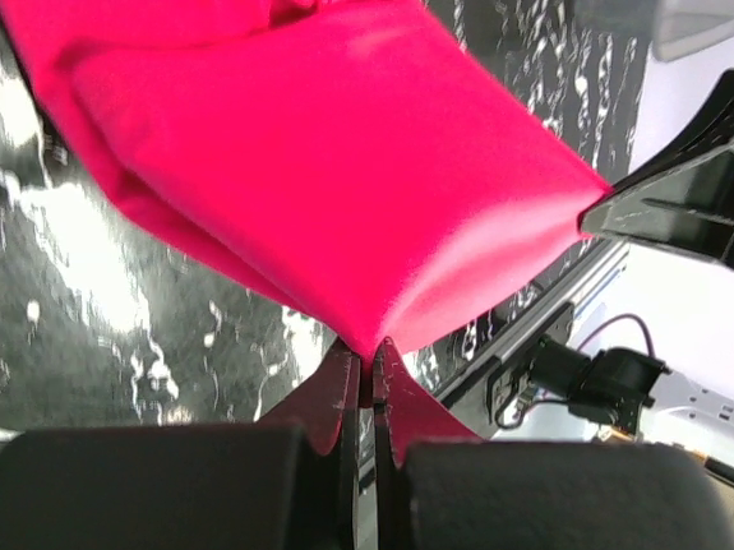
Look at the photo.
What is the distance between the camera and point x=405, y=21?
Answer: ~26.7 cm
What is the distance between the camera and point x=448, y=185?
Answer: ~20.2 cm
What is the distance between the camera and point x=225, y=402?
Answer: ~30.7 cm
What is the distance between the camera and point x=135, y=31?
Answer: ~20.3 cm
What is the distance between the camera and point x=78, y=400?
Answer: ~24.2 cm
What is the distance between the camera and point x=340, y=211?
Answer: ~17.6 cm
